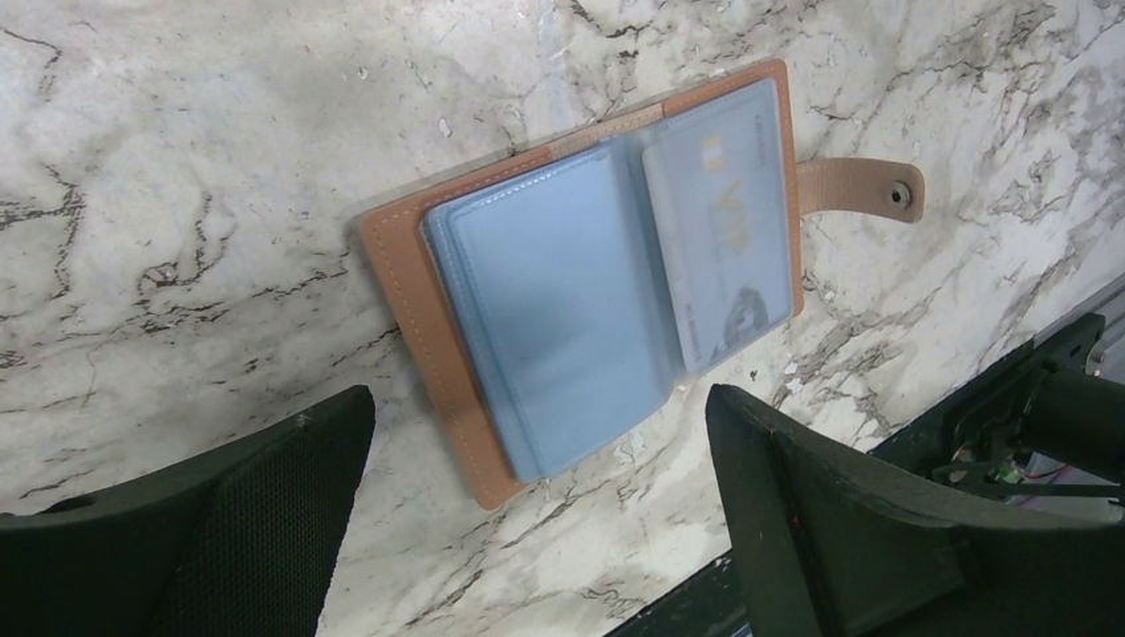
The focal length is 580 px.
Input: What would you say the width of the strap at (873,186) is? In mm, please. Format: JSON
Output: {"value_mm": 19}
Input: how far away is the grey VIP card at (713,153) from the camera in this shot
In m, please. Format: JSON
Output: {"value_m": 0.188}
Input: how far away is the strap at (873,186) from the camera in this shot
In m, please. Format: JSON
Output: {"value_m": 0.208}
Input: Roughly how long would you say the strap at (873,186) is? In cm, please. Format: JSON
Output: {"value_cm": 4.6}
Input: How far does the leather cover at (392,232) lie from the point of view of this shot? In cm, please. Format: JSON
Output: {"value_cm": 14.8}
